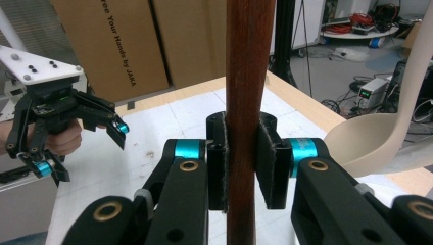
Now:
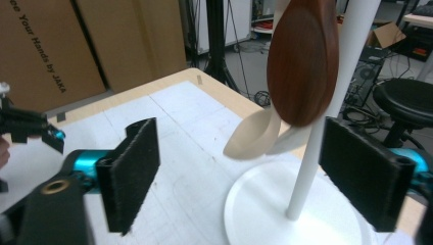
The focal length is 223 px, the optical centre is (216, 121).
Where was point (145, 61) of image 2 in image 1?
[207, 61]
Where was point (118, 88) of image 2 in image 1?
[180, 84]
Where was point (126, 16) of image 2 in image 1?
[195, 17]
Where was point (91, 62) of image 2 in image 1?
[159, 60]
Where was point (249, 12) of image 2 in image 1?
[320, 15]
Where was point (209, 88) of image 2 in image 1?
[277, 89]
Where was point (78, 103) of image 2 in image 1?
[144, 97]
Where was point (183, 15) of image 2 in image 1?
hidden
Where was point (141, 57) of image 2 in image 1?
[204, 57]
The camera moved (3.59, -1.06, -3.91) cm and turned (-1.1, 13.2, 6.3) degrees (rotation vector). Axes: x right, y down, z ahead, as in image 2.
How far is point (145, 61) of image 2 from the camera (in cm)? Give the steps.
In image 1: (207, 61)
Lens distortion: small
Corrected for the turn = (207, 61) rotated by (1.1, -13.2, -6.3) degrees = (147, 58)
Disparity in y = 58 - 61 = -3 px, too small to triangulate
Depth: about 193.7 cm
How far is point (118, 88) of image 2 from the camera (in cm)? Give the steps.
In image 1: (180, 84)
Lens distortion: small
Corrected for the turn = (180, 84) rotated by (1.1, -13.2, -6.3) degrees = (120, 84)
Disparity in y = 84 - 88 = -4 px, too small to triangulate
Depth: about 190.4 cm
